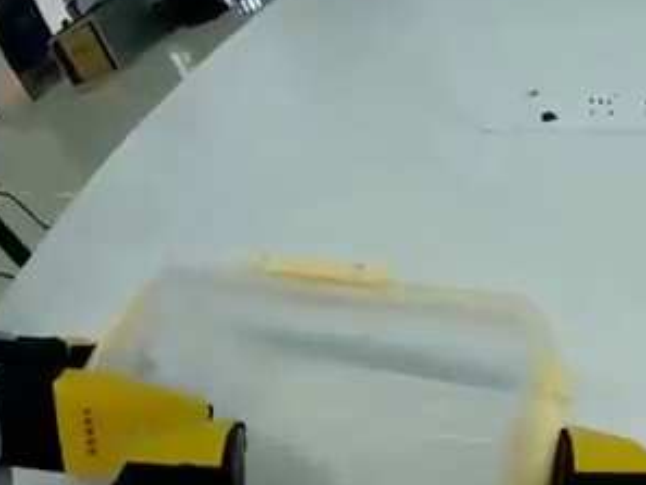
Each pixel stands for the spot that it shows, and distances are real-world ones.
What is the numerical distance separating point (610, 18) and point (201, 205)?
0.430 metres

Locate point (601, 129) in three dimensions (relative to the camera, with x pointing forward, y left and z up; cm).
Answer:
(25.7, -18.4, 7.4)

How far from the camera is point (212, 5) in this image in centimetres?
427.7

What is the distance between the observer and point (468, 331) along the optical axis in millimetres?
202

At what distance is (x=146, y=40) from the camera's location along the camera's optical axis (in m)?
4.351

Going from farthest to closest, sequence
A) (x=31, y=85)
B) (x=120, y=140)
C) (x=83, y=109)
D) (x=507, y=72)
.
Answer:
(x=31, y=85)
(x=83, y=109)
(x=120, y=140)
(x=507, y=72)

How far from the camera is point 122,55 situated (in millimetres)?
4150

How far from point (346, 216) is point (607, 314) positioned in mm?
169

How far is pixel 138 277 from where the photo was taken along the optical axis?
0.337 m

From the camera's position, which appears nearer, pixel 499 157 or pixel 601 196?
pixel 601 196

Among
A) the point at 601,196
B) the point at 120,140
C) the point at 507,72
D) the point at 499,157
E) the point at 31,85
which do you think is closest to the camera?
the point at 601,196

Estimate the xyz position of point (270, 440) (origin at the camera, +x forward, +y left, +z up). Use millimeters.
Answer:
(187, 25, -87)

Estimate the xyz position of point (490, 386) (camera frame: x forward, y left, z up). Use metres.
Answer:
(0.181, -0.070, -0.063)

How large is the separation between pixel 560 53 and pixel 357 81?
0.192 m

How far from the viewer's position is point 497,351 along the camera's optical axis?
19.0 cm

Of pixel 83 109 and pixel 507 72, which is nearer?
pixel 507 72

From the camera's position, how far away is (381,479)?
0.158 metres

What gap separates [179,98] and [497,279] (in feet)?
1.659

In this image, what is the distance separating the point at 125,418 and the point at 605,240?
22.7 centimetres

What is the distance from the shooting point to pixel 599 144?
0.815 feet

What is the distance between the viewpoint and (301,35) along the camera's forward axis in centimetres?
57.4

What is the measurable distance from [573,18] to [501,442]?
16.42 inches

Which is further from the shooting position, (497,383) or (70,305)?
(70,305)
